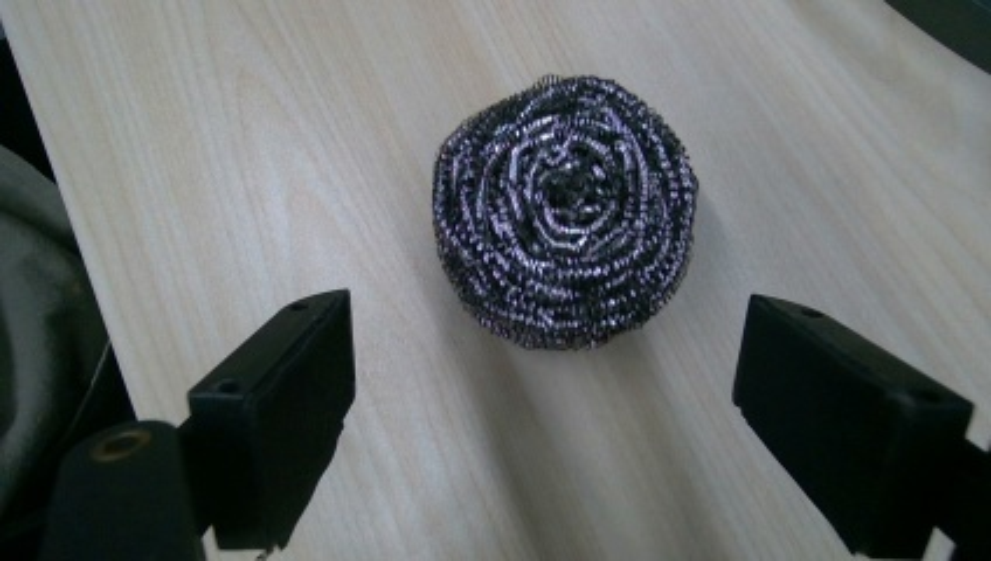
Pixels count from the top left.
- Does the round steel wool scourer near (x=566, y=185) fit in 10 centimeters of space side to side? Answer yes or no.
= yes
